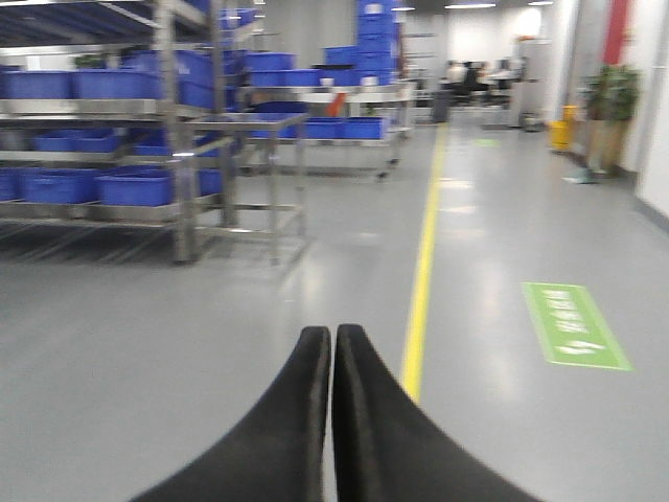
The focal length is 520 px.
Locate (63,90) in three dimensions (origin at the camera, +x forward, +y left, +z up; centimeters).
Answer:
(264.2, 137.3, 72.7)

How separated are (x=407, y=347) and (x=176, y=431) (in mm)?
878

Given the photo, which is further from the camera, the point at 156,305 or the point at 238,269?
the point at 238,269

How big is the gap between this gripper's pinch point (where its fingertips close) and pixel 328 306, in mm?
2239

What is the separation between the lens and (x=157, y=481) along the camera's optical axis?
135.4cm

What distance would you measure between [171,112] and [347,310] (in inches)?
51.99

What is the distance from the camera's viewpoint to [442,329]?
2111 mm

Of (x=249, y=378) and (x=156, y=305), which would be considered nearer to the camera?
(x=249, y=378)

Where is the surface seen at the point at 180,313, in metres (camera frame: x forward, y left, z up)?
(2.308, 0.685, -0.353)

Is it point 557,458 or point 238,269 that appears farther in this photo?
point 238,269

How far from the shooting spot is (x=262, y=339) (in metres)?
2.060

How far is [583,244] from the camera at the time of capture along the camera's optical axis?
309.9 cm

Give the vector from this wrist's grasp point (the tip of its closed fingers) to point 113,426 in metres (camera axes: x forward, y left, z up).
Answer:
(1.453, 0.667, -0.551)

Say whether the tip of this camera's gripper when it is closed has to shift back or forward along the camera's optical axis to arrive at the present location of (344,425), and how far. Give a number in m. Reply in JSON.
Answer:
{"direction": "back", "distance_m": 0.030}

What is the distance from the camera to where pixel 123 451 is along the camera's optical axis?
57.79 inches

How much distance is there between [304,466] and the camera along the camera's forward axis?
2.55 inches

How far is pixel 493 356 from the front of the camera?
192.4 centimetres

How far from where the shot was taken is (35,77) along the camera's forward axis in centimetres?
263.3

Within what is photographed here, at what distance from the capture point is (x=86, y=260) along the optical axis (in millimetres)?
2971

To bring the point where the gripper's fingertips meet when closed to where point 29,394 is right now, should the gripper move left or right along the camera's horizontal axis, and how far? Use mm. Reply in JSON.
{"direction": "left", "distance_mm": 1017}

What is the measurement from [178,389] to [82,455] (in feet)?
1.175

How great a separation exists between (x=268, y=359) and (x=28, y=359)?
89.9cm

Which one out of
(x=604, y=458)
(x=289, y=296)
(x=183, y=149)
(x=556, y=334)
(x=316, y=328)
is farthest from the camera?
(x=183, y=149)

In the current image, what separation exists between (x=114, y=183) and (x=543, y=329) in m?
2.174

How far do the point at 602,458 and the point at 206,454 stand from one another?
164.5 cm

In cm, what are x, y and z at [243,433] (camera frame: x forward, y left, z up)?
(7.5, 1.3, -2.9)

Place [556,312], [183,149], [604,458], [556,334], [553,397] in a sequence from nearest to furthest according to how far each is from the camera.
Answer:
[604,458], [553,397], [556,334], [556,312], [183,149]
